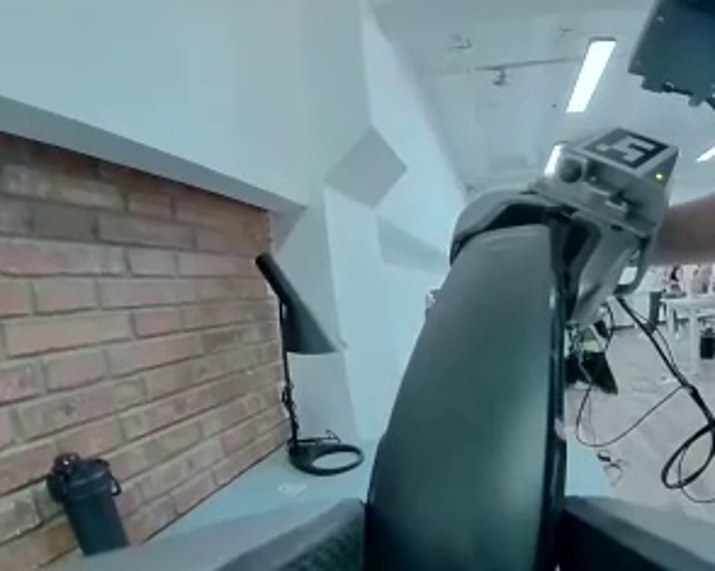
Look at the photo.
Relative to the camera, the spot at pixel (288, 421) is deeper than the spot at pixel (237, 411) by 16.8 centimeters.
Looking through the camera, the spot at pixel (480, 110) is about 333.0 centimeters away.
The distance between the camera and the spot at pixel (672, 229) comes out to 26.3 centimeters.
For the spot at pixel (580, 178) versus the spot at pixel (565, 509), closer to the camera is the spot at pixel (565, 509).
